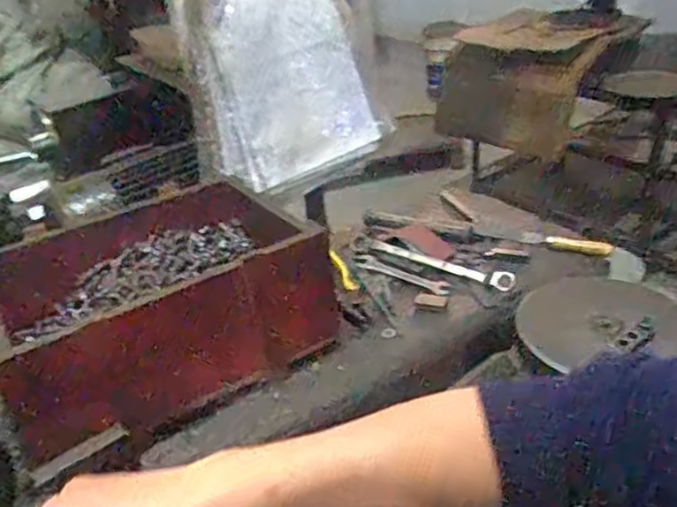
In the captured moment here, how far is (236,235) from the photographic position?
2.833ft

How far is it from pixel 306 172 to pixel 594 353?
0.510m

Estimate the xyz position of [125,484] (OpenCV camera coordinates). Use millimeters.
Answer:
(-121, 131, 369)

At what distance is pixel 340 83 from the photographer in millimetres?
1005

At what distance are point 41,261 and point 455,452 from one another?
0.618 m

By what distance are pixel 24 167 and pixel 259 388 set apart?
84.9 cm

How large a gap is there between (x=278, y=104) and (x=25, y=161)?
0.659 m

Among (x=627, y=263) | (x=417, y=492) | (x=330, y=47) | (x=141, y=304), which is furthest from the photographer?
(x=330, y=47)

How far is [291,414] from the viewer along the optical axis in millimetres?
745

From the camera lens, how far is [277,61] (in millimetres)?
942

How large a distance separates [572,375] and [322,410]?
0.278m

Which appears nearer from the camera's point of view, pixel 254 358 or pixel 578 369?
pixel 578 369

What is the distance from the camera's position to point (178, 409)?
0.716m

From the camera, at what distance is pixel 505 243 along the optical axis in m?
0.925

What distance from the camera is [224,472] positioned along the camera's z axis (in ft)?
1.209

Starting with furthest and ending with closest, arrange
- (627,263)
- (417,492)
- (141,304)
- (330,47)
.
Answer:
(330,47), (627,263), (141,304), (417,492)

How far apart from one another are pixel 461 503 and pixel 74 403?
472 mm

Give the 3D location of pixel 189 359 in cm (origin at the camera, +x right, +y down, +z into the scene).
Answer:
(-17.1, 12.1, 74.3)

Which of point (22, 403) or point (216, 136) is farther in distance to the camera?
point (216, 136)

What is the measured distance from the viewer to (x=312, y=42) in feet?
3.122

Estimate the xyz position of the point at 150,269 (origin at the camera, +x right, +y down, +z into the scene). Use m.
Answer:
(-0.224, 0.019, 0.773)

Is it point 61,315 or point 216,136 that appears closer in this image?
point 61,315

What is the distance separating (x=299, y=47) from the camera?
946 millimetres
